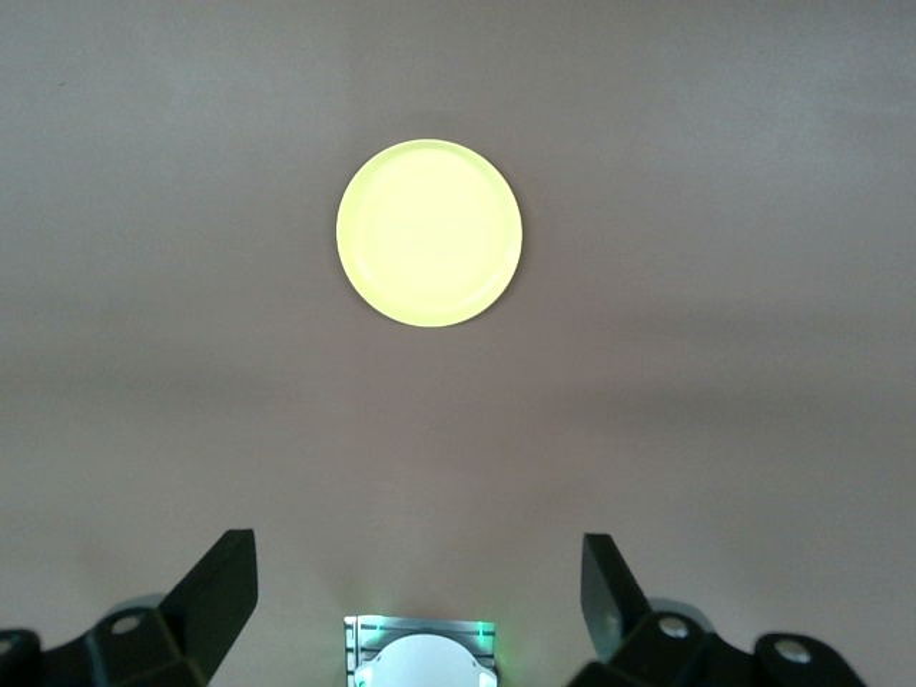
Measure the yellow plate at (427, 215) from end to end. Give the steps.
Actual span ≈ 18.4 cm
Opposite edges: (429, 140), (429, 325)
Span in pixels = 325 - 140 = 185 px
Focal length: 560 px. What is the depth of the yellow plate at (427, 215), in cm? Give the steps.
Distance from the camera = focal length · actual span / span in pixels = 560 · 18.4 / 185 = 55.7 cm
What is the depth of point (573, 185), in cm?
55.2
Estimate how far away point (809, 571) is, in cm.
67.9
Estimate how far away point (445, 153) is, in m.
0.541
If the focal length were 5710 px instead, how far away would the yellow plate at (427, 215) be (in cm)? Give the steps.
Distance from the camera = focal length · actual span / span in pixels = 5710 · 18.4 / 185 = 567.9 cm
